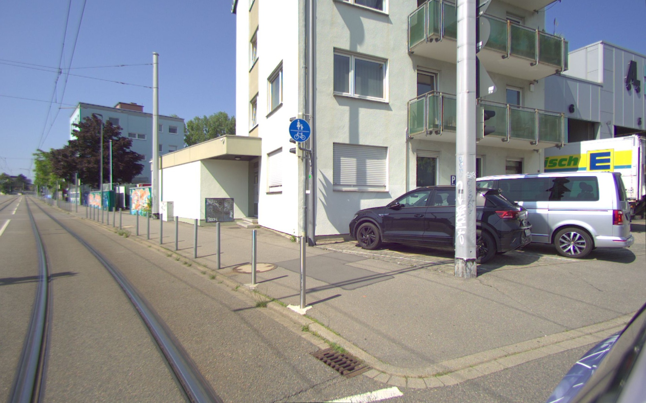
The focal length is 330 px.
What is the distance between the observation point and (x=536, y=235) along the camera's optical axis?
810cm

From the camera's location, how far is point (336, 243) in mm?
9506

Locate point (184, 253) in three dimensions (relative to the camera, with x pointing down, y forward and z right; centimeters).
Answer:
(137, 850, -342)

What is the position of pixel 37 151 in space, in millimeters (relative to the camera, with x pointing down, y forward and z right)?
(-10203, 76003, -64063)

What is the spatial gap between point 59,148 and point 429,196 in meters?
46.9

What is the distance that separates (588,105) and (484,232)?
44.9 ft

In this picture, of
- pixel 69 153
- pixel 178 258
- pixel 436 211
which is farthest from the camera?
pixel 69 153

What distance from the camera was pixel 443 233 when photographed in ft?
23.4

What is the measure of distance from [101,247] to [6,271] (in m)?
3.24

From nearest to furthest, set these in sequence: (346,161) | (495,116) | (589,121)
1. (346,161)
2. (495,116)
3. (589,121)

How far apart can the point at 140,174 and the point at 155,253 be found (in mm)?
42562

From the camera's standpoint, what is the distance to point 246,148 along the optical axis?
12991 millimetres

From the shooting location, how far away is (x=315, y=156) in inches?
382

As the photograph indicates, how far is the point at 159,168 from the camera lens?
19319 millimetres

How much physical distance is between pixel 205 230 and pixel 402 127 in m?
8.22

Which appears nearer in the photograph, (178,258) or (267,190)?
(178,258)

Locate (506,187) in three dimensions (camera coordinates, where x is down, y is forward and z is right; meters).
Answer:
(-0.22, 7.38, 4.16)

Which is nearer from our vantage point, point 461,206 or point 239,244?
point 461,206

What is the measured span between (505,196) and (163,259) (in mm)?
7878

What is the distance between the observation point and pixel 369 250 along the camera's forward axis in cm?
814

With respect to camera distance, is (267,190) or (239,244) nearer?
(239,244)

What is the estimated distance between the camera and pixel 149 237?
39.0 ft

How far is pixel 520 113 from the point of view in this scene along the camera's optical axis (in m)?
11.4
